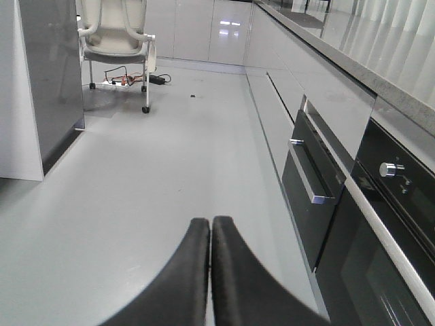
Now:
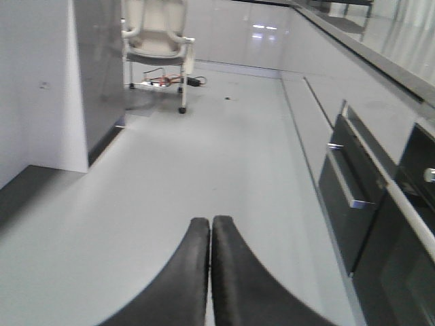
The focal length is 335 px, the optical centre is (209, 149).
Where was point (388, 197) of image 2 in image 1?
[346, 191]
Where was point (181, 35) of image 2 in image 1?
[141, 32]
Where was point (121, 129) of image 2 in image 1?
[80, 132]
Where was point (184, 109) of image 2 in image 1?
[148, 109]
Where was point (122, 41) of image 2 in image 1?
[78, 39]
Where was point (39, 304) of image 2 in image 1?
out of view
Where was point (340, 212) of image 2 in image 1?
[303, 207]
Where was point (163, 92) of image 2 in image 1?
[126, 91]
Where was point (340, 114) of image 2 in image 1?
[301, 109]
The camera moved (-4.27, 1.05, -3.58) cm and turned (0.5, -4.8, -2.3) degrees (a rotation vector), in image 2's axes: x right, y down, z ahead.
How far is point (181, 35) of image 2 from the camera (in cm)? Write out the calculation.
Match in image 1: (141, 32)
Lens distortion: small
Without the rotation = (141, 32) rotated by (-0.5, 4.8, 2.3) degrees = (175, 35)
Disparity in x = 175 - 181 = -6 px, too small to triangulate
Estimated depth: about 242.3 cm
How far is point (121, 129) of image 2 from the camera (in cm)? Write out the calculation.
Match in image 1: (80, 132)
Lens distortion: small
Without the rotation = (80, 132) rotated by (-0.5, 4.8, 2.3) degrees = (112, 131)
Disparity in x = 112 - 121 = -9 px, too small to triangulate
Estimated depth: about 229.5 cm
